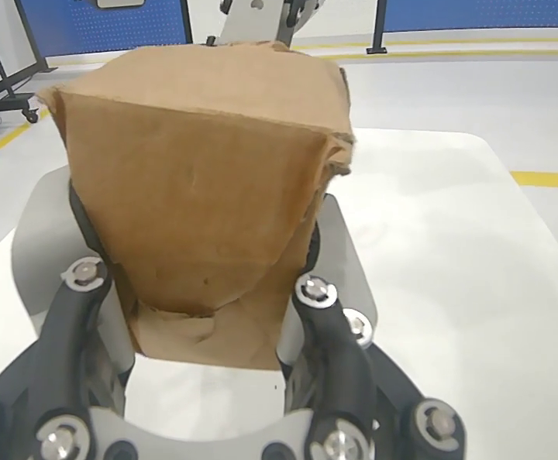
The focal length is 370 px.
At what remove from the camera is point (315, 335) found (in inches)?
3.31

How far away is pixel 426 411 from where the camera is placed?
0.079m

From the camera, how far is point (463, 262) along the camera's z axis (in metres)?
0.389

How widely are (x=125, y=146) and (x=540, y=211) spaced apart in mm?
1605

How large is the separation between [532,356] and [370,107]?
78.24 inches

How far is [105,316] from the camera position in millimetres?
81

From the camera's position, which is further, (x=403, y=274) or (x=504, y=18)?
(x=504, y=18)

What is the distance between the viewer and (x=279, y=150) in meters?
0.082

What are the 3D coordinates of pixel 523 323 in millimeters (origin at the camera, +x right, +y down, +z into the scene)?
(193, 74, 335)

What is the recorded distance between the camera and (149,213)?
8.9 centimetres

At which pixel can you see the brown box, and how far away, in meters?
[194, 187], 0.085 meters

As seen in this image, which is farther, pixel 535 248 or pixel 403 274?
pixel 535 248

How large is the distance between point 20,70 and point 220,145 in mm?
3722

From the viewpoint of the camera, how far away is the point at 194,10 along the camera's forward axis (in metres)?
2.624

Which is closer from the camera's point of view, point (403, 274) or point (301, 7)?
point (301, 7)

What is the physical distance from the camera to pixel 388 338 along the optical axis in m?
0.319

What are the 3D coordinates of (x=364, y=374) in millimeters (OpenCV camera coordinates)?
(16, 27, 77)

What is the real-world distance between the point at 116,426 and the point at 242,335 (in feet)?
0.184
